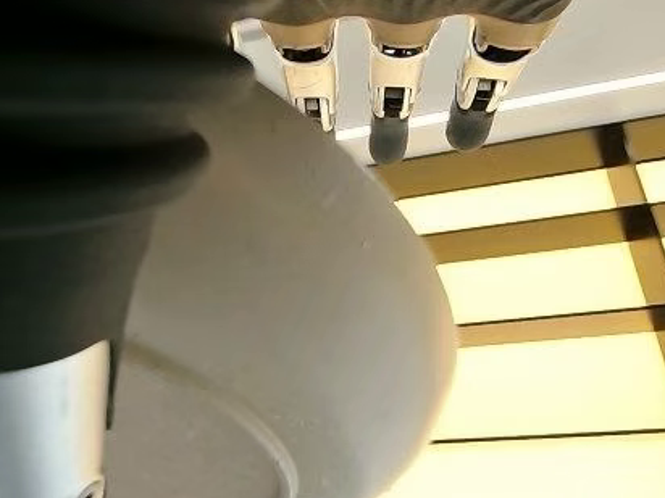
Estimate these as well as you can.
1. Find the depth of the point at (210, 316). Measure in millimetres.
Looks like 109 mm.
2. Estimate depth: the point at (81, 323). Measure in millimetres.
Somewhere near 63 mm.
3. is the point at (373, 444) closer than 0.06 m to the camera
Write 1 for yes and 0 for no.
0
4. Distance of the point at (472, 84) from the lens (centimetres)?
Estimated at 15.5 cm.
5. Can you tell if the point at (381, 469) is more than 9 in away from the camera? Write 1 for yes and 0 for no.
0
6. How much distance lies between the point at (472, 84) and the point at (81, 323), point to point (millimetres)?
I get 131 mm.
